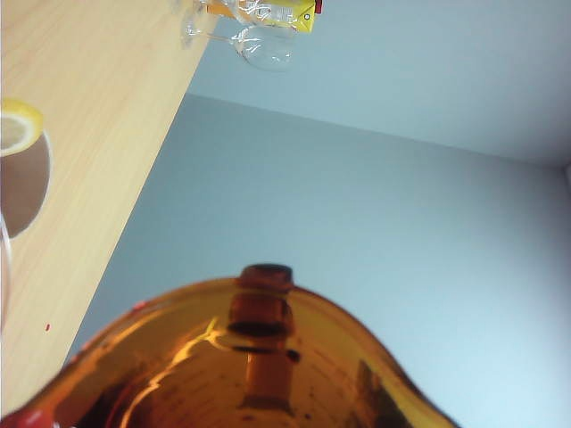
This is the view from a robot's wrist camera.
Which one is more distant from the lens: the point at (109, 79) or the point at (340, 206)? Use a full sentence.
Depth comparison of the point at (109, 79) and the point at (340, 206): the farther is the point at (340, 206).

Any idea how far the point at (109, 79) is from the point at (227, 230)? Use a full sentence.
Going straight from the point at (109, 79) to the point at (227, 230) covers 1.46 m.

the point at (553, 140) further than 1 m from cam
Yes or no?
yes

